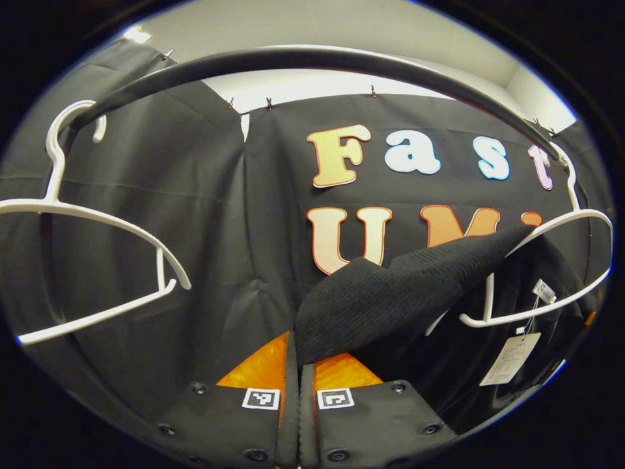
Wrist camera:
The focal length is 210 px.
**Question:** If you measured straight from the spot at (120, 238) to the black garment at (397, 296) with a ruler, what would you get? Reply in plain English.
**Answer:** 0.579 m or so.

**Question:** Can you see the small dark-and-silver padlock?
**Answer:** nope

